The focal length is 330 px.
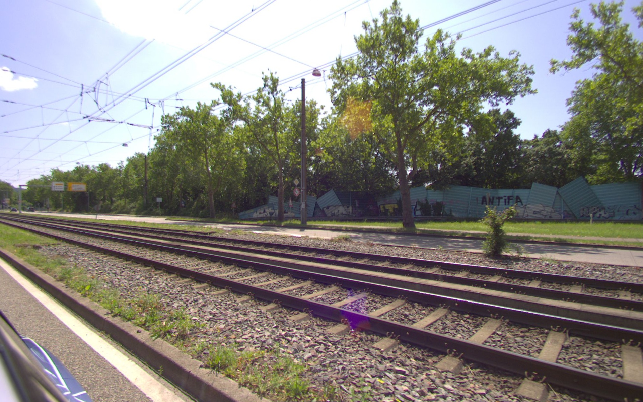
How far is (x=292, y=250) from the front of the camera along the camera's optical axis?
11535mm

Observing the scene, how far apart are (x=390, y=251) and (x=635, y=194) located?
4165cm

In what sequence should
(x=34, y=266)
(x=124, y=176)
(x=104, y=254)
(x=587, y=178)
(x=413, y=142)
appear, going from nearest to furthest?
(x=34, y=266) → (x=104, y=254) → (x=413, y=142) → (x=587, y=178) → (x=124, y=176)

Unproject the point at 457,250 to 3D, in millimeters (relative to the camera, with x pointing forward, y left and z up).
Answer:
(12060, -5081, -1779)

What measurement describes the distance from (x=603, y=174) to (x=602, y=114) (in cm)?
726

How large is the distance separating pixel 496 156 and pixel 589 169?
12.3m

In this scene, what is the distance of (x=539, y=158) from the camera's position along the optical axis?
134ft

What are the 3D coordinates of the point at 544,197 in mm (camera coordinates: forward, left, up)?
(39249, -26790, 259)

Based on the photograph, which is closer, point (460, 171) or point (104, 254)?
point (104, 254)

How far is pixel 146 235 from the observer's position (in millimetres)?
19902

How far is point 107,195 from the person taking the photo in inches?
2872

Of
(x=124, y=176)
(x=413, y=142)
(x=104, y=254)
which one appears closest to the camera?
(x=104, y=254)

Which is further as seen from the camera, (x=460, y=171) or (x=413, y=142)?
(x=460, y=171)

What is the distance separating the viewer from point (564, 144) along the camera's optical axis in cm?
4259

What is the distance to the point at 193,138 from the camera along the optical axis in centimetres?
3307

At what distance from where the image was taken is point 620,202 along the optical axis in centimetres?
3722

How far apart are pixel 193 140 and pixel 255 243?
24163 mm

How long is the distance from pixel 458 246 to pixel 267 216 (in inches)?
1492

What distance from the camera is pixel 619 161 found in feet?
122

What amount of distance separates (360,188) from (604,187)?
27.5 metres

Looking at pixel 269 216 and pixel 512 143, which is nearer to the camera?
pixel 512 143

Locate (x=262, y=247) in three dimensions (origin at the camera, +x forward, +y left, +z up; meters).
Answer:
(12.55, 2.03, -1.74)

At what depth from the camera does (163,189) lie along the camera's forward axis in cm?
7141
